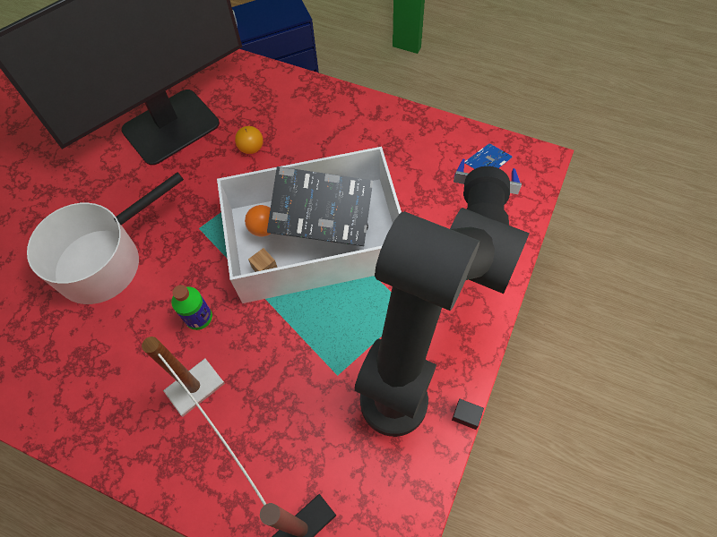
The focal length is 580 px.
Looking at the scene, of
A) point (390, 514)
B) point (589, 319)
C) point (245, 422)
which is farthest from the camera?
point (589, 319)

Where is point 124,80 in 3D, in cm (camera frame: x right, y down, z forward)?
(-54.0, -43.5, 134.7)

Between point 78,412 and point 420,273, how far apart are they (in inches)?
33.18

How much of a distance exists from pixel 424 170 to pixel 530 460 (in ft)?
3.51

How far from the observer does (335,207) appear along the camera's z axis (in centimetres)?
125.0

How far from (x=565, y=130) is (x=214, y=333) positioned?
1.91 m

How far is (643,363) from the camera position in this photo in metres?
2.06

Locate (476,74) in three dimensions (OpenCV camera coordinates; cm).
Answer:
(54.6, -89.9, 270.7)

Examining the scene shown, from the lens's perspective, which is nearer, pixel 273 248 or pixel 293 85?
pixel 273 248

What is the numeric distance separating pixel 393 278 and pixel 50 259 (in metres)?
0.93

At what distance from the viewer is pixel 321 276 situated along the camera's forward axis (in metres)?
1.27

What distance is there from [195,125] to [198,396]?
72.7cm

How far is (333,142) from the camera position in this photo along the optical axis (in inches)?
59.11

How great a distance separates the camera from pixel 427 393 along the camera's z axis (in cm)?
116.4

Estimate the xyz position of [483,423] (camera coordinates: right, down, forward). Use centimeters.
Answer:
(42.4, 52.7, 198.0)

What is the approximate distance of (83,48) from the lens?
4.037ft

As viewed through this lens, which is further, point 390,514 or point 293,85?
point 293,85

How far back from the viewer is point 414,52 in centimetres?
277.6

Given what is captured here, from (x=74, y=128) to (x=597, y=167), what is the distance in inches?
78.16

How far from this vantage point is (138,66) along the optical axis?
1.35m

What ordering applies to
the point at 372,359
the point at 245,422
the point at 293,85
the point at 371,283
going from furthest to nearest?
the point at 293,85
the point at 371,283
the point at 245,422
the point at 372,359

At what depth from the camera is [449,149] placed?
4.854 feet
